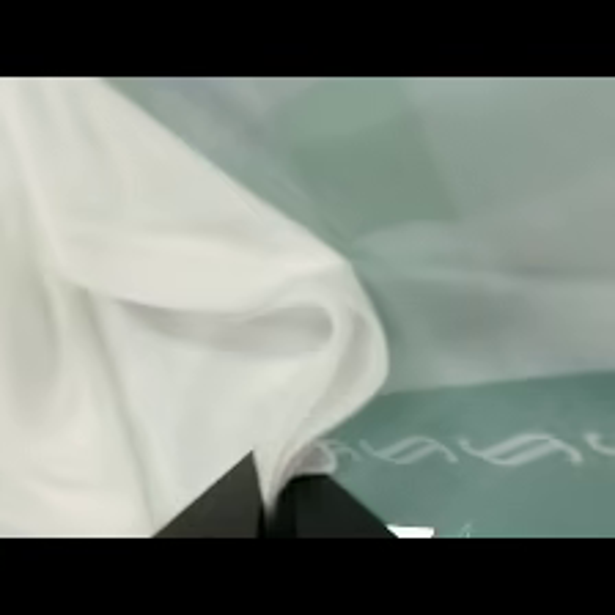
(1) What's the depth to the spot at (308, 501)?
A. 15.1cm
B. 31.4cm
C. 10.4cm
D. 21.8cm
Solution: A. 15.1cm
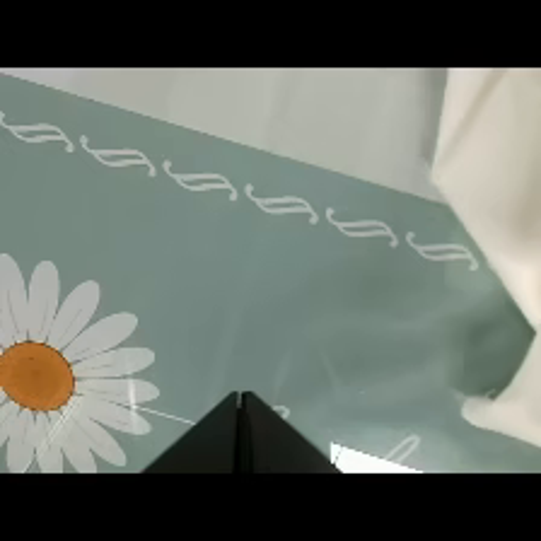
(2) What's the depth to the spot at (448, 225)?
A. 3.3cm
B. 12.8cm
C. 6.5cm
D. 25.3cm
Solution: D. 25.3cm
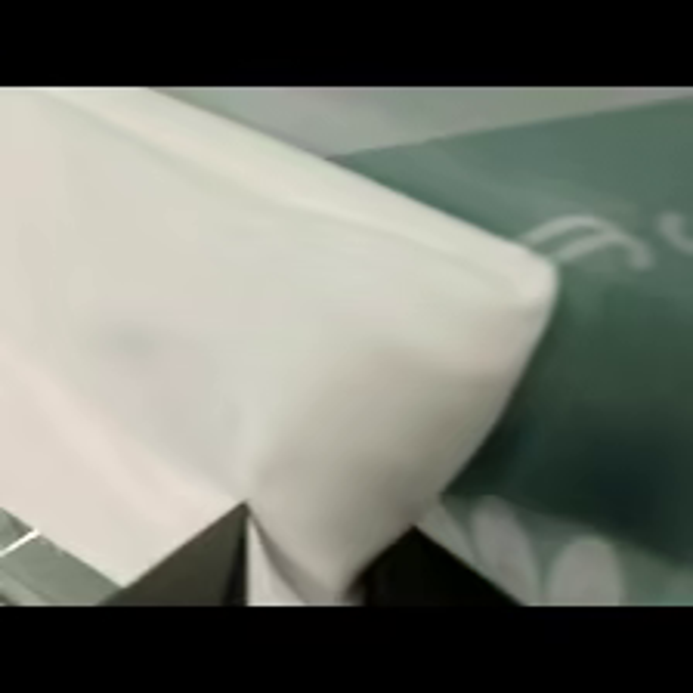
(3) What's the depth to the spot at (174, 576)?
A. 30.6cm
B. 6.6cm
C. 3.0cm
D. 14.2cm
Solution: D. 14.2cm
